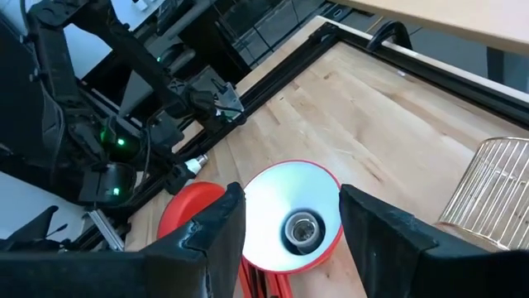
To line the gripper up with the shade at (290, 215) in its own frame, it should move 1.5 cm to the right and 13.8 cm down.
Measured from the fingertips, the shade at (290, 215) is 23.7 cm away.
